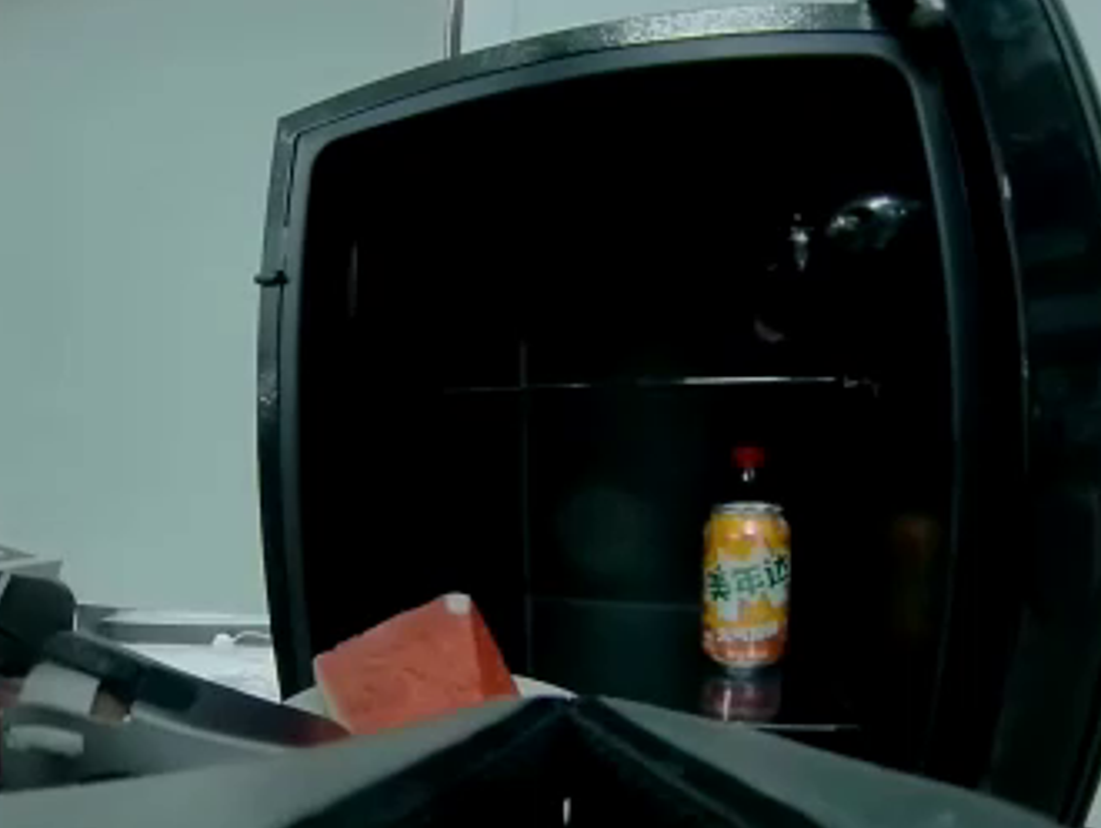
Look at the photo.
[request] Let's figure out how wide the can seen at column 745, row 532 is. In m, please. Use a full sentence.
[reply] From the image, the width of the can seen at column 745, row 532 is estimated at 0.058 m.
[request] Please tell me the depth of the can seen at column 745, row 532 as seen from the camera. In m, please. Use a full sentence.
[reply] The distance from the camera to the can seen at column 745, row 532 is 0.331 m.
